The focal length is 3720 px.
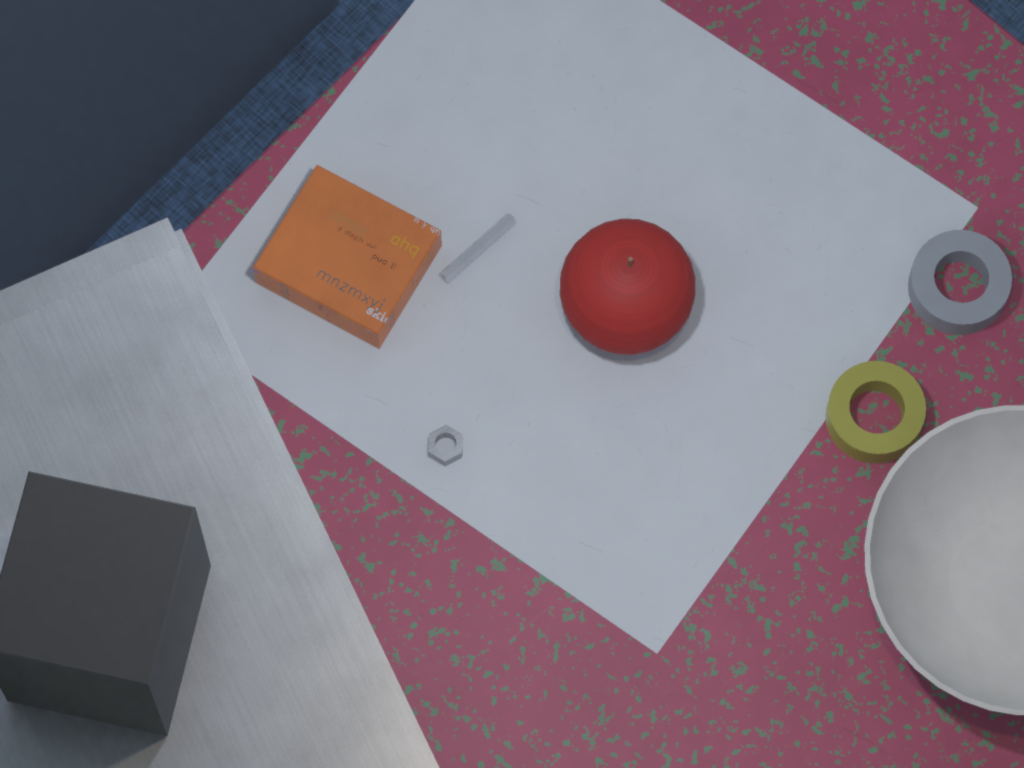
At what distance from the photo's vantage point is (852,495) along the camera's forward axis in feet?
7.006

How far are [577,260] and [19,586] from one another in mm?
648

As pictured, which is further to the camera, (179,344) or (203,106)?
(203,106)

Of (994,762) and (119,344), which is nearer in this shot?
(119,344)

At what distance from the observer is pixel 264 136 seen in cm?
318.1

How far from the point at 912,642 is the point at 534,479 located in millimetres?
236

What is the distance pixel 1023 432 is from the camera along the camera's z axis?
2.111 m

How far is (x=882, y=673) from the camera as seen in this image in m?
2.103

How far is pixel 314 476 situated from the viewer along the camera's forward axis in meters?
2.137

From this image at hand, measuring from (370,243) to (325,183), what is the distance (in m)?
0.046

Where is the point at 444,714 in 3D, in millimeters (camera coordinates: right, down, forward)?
(-38, 186, 2094)

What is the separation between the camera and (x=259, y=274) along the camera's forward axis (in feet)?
7.063

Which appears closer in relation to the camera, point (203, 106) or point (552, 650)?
point (552, 650)

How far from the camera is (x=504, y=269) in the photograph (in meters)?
2.177

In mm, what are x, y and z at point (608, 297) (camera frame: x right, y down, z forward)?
(54, -49, 2100)

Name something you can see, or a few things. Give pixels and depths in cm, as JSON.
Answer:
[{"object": "box", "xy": [100, 602], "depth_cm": 153.1}, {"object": "nut", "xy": [449, 434], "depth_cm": 213.7}]

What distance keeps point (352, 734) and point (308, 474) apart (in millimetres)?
539

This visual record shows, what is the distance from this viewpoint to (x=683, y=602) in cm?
211.5
